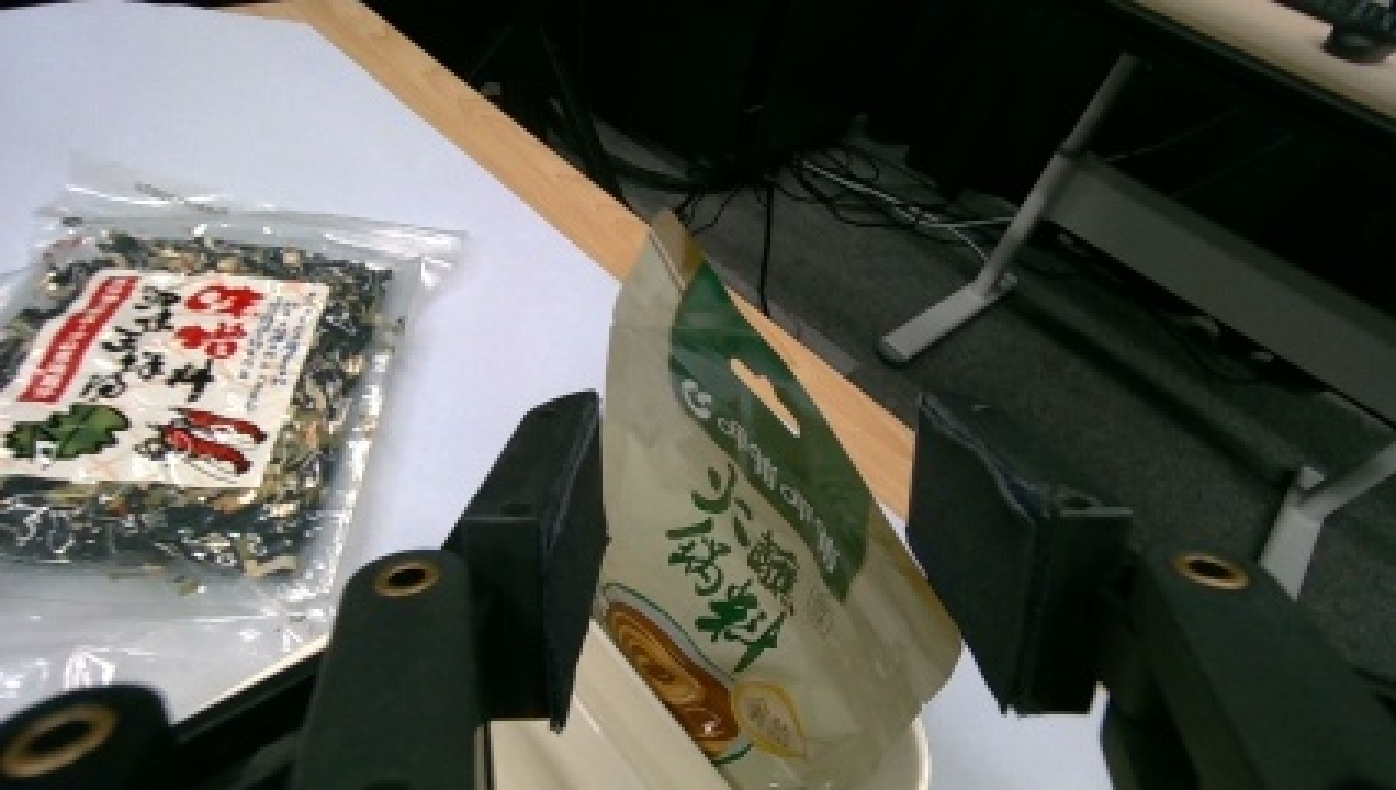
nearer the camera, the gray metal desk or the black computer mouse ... The black computer mouse.
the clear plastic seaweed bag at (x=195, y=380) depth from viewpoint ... 298 mm.
